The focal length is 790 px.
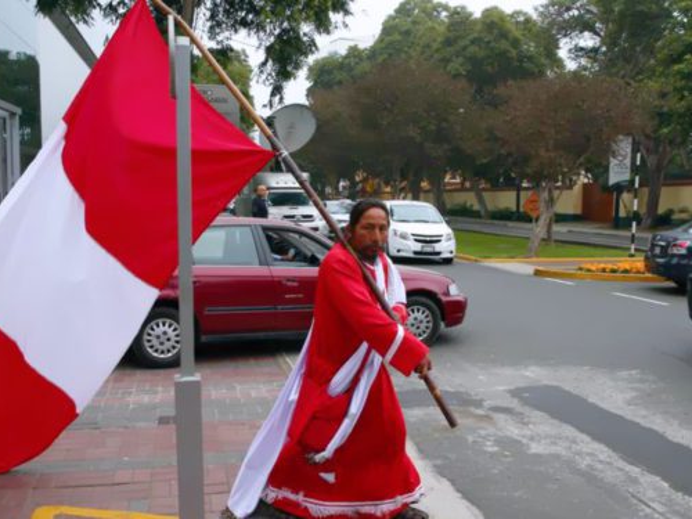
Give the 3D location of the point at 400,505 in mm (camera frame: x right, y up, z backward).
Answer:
(247, -1115, -3563)

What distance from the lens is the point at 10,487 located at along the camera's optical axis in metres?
4.36

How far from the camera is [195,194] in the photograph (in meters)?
3.31

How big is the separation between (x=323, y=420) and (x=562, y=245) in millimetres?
23620

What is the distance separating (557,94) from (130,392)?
1627 cm

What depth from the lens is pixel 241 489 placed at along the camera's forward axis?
3.63m

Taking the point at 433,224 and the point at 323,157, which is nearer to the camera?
the point at 433,224

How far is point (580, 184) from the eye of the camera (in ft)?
148

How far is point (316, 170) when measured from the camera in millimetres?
59745

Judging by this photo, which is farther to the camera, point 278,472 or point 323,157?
point 323,157

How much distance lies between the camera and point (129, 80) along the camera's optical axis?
3.29 m

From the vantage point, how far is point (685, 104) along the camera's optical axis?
2660cm

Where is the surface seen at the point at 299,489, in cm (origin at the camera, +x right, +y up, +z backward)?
(-21, -104, -354)

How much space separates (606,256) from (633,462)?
674 inches

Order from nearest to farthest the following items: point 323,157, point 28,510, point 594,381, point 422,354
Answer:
1. point 422,354
2. point 28,510
3. point 594,381
4. point 323,157

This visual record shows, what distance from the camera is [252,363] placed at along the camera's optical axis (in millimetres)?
7922

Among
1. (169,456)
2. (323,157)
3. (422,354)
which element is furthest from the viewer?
(323,157)

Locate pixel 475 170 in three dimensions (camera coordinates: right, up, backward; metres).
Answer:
(6.88, 4.72, -42.01)

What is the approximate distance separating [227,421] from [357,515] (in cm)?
244

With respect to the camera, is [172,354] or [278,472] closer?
[278,472]

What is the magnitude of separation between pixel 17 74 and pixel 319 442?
16748 mm

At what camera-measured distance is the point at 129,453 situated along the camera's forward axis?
16.5 ft

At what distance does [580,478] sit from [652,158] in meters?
33.5
